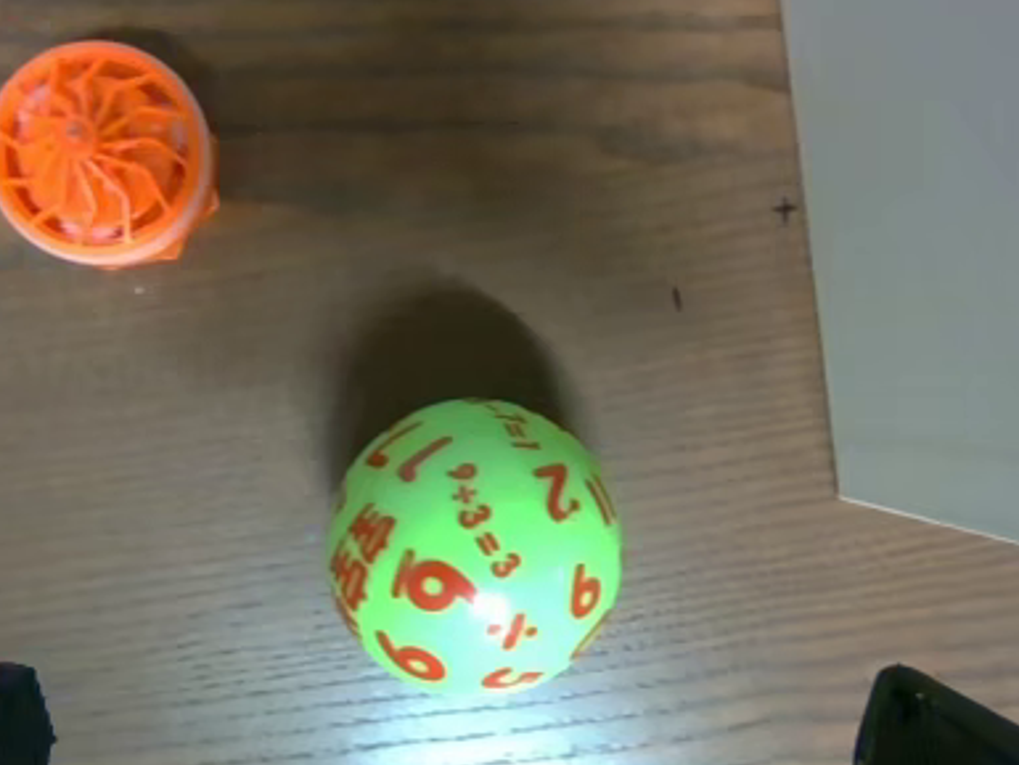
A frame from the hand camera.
> What's the depth of the container in this frame?
(A) 7 inches
(B) 3 inches
(A)
> What's the depth to the green numbered ball?
(A) 14 inches
(B) 30 inches
(C) 7 inches
(D) 3 inches
(C)
> If you measured straight from the green numbered ball at pixel [475, 549] to the container at pixel [962, 247] with a ruler, what would you get?
(A) 16 inches
(B) 9 inches
(C) 5 inches
(D) 2 inches
(C)
